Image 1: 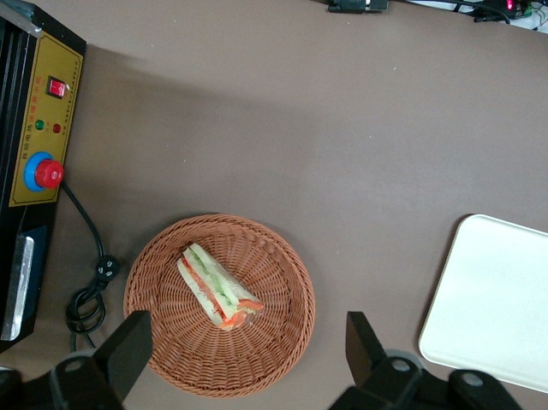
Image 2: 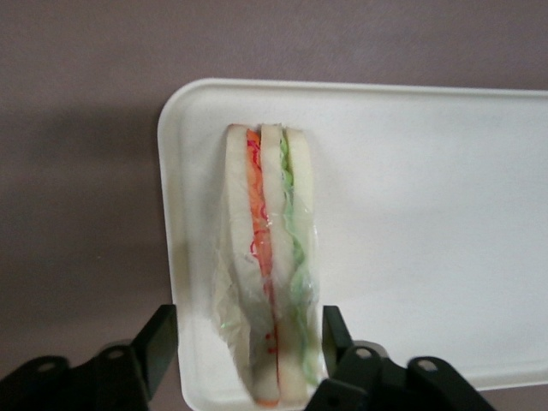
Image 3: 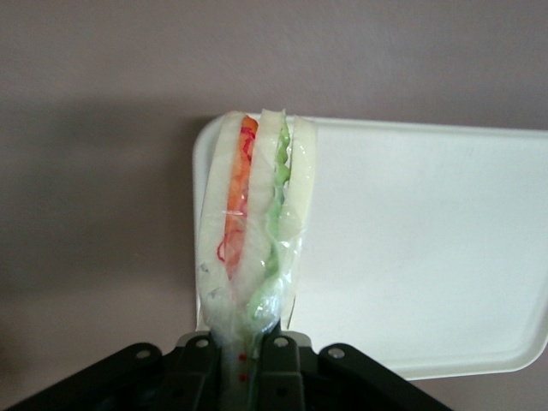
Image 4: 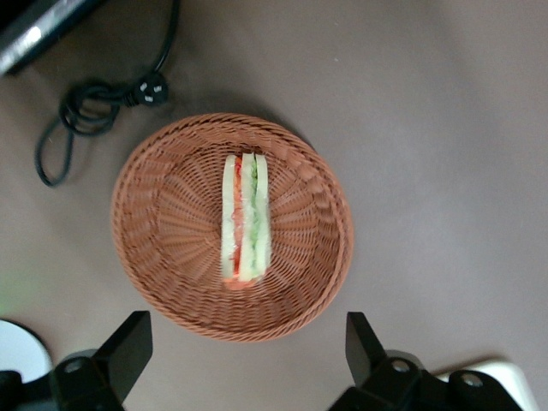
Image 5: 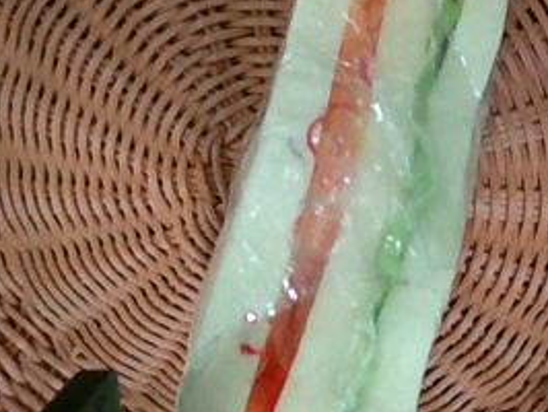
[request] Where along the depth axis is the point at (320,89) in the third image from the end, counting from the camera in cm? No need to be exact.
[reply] About 26 cm.
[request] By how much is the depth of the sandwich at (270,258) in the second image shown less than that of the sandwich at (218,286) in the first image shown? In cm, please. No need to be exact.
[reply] 30 cm.
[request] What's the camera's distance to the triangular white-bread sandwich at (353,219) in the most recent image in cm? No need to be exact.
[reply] About 17 cm.
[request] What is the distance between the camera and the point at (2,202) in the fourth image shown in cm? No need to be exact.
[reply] About 47 cm.
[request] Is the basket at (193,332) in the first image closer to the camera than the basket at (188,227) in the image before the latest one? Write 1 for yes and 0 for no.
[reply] 0
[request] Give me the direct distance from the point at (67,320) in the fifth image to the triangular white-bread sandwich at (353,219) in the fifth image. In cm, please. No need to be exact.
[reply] About 17 cm.
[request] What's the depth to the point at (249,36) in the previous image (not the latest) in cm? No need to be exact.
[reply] About 37 cm.
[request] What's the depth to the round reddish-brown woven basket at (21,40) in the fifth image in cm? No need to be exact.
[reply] About 27 cm.
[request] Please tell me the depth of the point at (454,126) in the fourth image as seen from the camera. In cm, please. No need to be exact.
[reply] About 38 cm.
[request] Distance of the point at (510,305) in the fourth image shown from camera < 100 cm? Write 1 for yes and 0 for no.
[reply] 1
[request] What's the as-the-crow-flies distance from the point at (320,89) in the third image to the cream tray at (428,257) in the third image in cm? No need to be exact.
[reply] About 19 cm.
